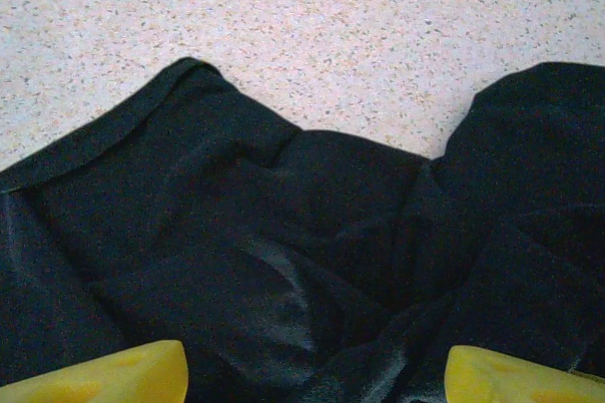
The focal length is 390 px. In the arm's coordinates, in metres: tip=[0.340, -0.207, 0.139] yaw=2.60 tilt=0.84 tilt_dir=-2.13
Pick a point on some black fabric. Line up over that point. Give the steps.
Black fabric: pixel (317, 265)
Where the gripper would land: (312, 367)
Gap right in the image ≈ 0.003 m
Gap up in the image ≈ 0.046 m
Image right, in the arm's axes = (cos(yaw), sin(yaw)) = (cos(2.60), sin(2.60)) = (-0.857, 0.516)
Image up, in the arm's axes = (-sin(yaw), cos(yaw)) = (-0.516, -0.857)
Move = gap right × image right + gap up × image up = 0.003 × (-0.857, 0.516) + 0.046 × (-0.516, -0.857) = (-0.026, -0.038) m
Goal = tip + move = (0.340, -0.207) + (-0.026, -0.038) = (0.314, -0.245) m
Distance to move = √((-0.026)² + (-0.038)²) = 0.046 m
Lined up already (within 0.02 m)? 0.046 ≥ 0.02, so no
